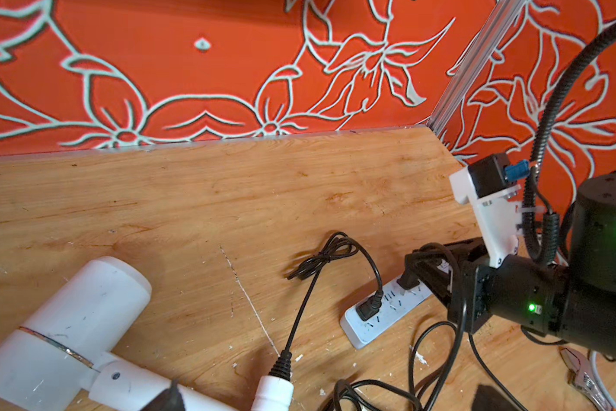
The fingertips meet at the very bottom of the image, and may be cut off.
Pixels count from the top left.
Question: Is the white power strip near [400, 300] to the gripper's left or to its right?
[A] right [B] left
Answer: A

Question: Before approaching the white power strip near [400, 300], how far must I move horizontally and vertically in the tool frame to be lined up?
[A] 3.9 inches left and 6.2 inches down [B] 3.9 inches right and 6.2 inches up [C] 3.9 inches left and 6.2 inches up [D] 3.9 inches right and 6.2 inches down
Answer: D

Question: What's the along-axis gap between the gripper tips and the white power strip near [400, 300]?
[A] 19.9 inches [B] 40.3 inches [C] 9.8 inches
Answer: C

